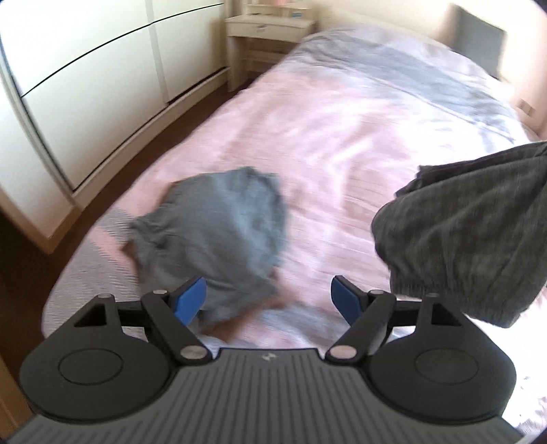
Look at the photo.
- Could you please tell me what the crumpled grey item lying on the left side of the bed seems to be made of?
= Soft fabric
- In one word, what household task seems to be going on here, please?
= Tidying
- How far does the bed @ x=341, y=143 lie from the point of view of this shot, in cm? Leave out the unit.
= 66.3
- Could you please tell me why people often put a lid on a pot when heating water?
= A lid keeps the heat in, so the water boils sooner.
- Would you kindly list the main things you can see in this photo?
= Bed, grey cloths, nightstand, white cabinets, black gripper
